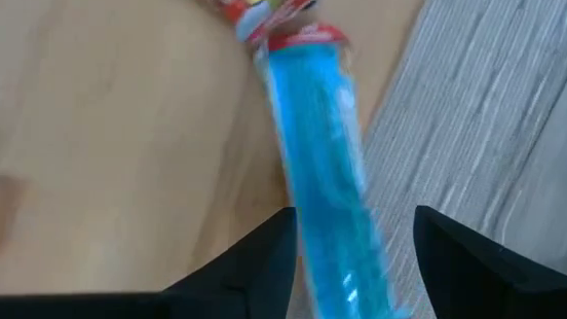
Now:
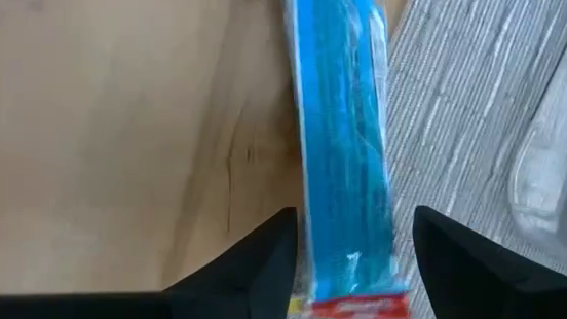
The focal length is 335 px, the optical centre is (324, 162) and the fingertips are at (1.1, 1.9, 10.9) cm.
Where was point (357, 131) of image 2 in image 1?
[338, 184]
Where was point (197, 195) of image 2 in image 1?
[210, 233]
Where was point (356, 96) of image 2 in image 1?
[333, 154]
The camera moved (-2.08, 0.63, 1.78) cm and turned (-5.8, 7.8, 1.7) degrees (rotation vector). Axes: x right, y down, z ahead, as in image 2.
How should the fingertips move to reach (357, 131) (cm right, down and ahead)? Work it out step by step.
Same point in image 1: (338, 184)
Lens distortion: small
With the camera's turn undone = (338, 184) rotated by (5.8, -7.8, -1.7) degrees = (292, 150)
Shift in x = 292 - 357 = -65 px
Pixels from centre = 292 - 324 = -32 px
Depth = (focal length × move right - pixels from centre × move ahead) / shift = (335 × (-2.08) - (-32) × 1.78) / (-65) = (-696.8 - (-56.96)) / (-65) = -639.84 / (-65) = 9.8 cm
Right of the camera = (x - centre x) × depth / focal length = (357 - 324) × 9.8 / 335 = 1.0 cm
Down from the camera = (y - centre y) × depth / focal length = (131 - 162) × 9.8 / 335 = -0.9 cm
From the fingertips = (right, down, depth) - fingertips = (1.0, -0.9, 9.8) - (1.1, 1.9, 10.9) = (-0.1, -2.8, -1.1) cm
Between the fingers? no
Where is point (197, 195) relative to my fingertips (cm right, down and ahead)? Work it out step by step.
Same point in image 1: (210, 233)
Lens distortion: small
With the camera's turn undone = (210, 233) rotated by (5.8, -7.8, -1.7) degrees = (161, 205)
Shift in x = 161 - 197 = -36 px
Pixels from centre = 161 - 324 = -163 px
Depth = (focal length × move right - pixels from centre × move ahead) / shift = (335 × (-2.08) - (-163) × 1.78) / (-36) = (-696.8 - (-290.14)) / (-36) = -406.66 / (-36) = 11.3 cm
Right of the camera = (x - centre x) × depth / focal length = (197 - 324) × 11.3 / 335 = -4.3 cm
Down from the camera = (y - centre y) × depth / focal length = (195 - 162) × 11.3 / 335 = 1.1 cm
From the fingertips = (right, down, depth) - fingertips = (-4.3, 1.1, 11.3) - (1.1, 1.9, 10.9) = (-5.4, -0.8, 0.4) cm
Between the fingers? no
